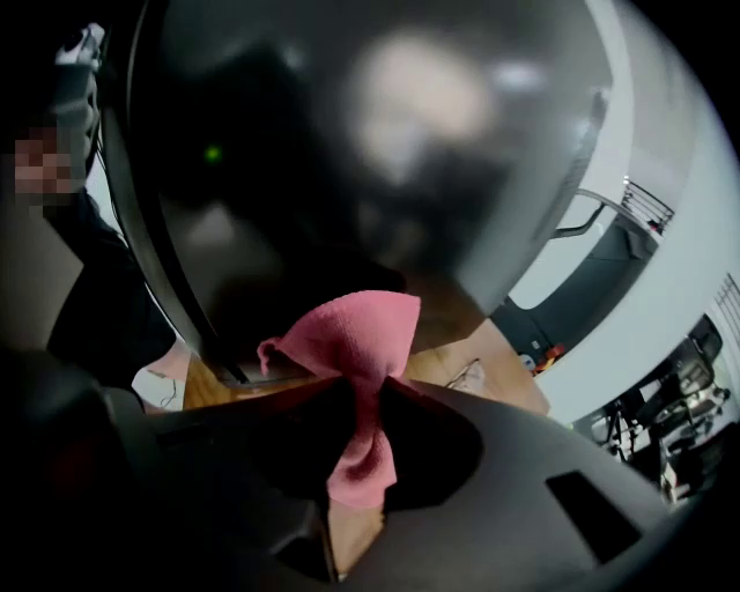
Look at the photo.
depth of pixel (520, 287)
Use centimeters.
87.5 cm
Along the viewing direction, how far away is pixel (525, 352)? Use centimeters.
83.1 cm
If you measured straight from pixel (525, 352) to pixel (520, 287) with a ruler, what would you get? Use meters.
0.404 m
